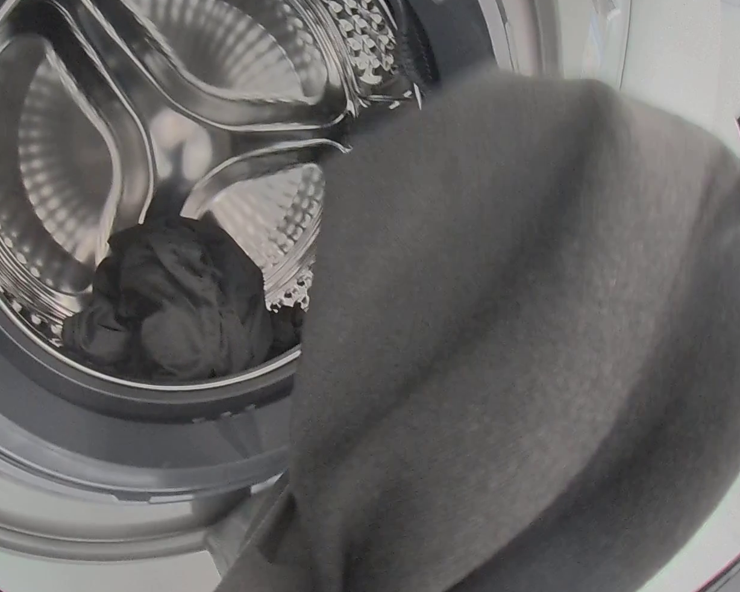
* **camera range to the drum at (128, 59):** 0.207m
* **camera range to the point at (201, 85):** 0.270m
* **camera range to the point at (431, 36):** 0.154m
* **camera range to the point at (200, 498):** 0.156m
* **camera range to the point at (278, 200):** 0.427m
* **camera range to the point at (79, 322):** 0.214m
